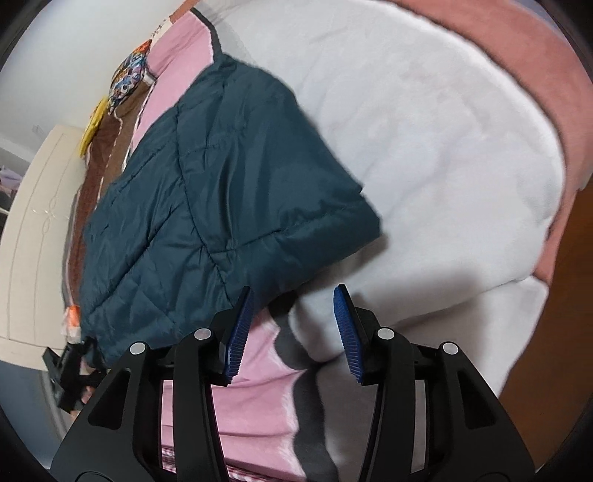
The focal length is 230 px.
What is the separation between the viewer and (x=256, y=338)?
16.2 centimetres

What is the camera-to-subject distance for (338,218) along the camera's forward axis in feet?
0.419

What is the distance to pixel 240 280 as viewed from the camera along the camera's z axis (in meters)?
0.143

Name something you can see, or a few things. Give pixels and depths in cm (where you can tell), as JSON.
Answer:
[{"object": "jacket", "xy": [208, 207], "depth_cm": 15.6}, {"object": "cream cabinet", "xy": [33, 230]}]

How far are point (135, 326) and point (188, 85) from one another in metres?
0.550

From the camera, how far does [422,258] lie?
0.132m

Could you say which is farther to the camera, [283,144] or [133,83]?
[133,83]

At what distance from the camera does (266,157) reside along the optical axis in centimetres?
15.3

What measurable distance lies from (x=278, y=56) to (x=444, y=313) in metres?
0.397

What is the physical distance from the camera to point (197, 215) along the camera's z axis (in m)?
0.158

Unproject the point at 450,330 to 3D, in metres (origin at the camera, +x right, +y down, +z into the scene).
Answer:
(0.094, 0.057, 0.109)

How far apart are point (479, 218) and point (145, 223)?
0.871 ft

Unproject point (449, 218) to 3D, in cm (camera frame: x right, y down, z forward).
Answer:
(10.2, -1.4, 12.9)

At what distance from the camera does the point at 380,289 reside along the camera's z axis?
0.142 m

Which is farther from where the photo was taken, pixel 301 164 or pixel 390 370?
pixel 301 164

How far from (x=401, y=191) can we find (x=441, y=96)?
0.363ft

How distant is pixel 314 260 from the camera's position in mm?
137

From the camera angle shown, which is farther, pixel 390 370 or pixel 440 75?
pixel 440 75
